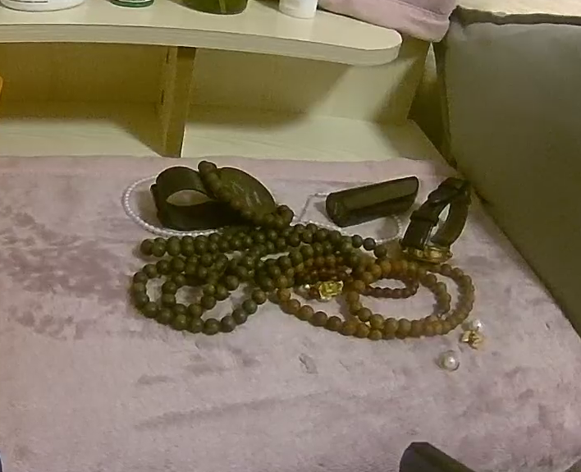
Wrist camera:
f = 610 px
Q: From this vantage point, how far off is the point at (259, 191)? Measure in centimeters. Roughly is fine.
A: 38
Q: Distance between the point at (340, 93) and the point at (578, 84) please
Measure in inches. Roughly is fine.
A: 9
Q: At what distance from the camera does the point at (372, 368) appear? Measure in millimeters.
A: 304
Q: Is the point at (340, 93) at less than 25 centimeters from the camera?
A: no
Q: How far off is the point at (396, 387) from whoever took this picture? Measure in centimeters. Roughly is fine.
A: 30
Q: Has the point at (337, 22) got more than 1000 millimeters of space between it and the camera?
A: no
